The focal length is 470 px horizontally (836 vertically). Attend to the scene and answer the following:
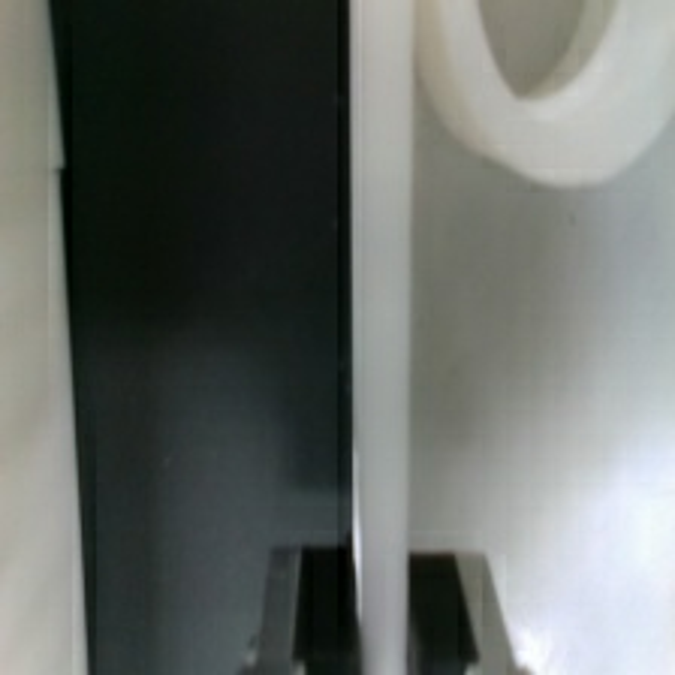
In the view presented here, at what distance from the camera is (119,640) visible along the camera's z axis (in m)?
0.112

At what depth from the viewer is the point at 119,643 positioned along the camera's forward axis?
0.112 metres
